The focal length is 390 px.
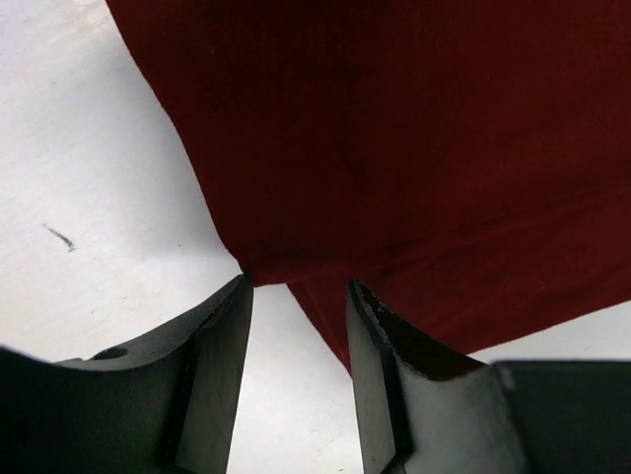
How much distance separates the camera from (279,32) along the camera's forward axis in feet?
0.346

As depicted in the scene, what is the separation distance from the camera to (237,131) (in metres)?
0.123

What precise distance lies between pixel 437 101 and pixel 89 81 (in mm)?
108

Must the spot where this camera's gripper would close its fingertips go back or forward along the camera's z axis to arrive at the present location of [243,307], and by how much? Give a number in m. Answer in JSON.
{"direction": "back", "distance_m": 0.023}

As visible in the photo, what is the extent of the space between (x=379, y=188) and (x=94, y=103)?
9.7 cm

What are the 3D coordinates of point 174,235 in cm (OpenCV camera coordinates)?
(-5.5, -0.2, 15.1)

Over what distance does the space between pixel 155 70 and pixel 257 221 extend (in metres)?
0.060

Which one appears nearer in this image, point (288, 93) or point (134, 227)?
point (288, 93)

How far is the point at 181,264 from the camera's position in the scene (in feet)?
0.526

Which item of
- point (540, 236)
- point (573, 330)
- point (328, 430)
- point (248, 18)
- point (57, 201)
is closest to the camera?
point (248, 18)

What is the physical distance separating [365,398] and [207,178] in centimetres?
8.5

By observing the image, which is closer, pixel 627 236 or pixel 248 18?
pixel 248 18

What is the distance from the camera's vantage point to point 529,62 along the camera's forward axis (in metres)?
0.121

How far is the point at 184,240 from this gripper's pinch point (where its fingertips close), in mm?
49

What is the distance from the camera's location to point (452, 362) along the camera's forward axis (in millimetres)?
71

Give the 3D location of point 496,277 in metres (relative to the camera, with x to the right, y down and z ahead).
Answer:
(0.087, 0.018, 0.184)

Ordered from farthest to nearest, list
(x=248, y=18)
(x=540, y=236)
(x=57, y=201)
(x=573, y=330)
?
(x=573, y=330) → (x=540, y=236) → (x=57, y=201) → (x=248, y=18)

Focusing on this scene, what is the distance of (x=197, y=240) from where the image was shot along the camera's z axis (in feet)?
0.504

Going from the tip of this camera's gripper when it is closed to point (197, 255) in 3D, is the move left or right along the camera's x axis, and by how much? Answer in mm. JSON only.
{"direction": "left", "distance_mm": 42}

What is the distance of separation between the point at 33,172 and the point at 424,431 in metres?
0.141

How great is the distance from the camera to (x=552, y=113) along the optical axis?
133 millimetres

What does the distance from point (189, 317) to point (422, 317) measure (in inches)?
5.13

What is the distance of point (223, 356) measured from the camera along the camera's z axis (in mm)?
102

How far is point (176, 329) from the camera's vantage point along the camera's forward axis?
0.091 m

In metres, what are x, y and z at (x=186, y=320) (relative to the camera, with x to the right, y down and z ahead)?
(-0.032, 0.020, 0.098)

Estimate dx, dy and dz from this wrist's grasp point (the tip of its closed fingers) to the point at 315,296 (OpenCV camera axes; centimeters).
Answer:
(0.7, 0.8, 2.7)

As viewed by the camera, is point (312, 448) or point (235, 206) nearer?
point (235, 206)
